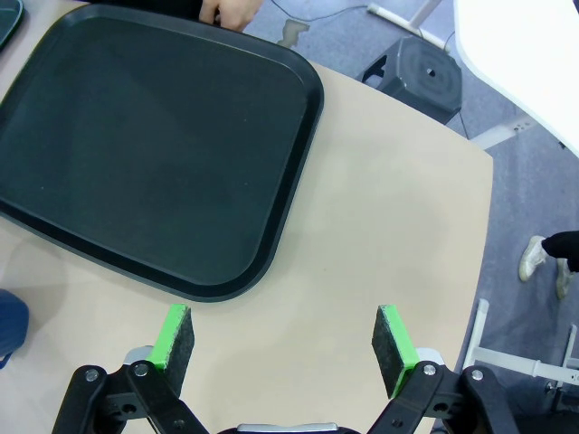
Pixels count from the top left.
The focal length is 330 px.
- Measure the straight-line distance from the surface at x=336, y=337 to the surface at x=326, y=222.
- Somewhere around 113 mm.
- How far is the surface at x=32, y=95 from me, looking through this camera?
- Looks like 259 mm.
- What's the distance to the surface at x=336, y=337 from the camera position?
- It's roughly 304 mm from the lens.
- Give me the range from the camera to the surface at x=143, y=151.
- Its depth is about 282 mm.
- Am I right that the surface at x=326, y=222 is closer to the camera than the surface at x=379, y=70, or not? True or false?
- true
- From the camera, how far is the surface at x=183, y=260?
- 279 mm, roughly.
- distance from camera to the surface at x=90, y=105?
- I'd say 274 mm.
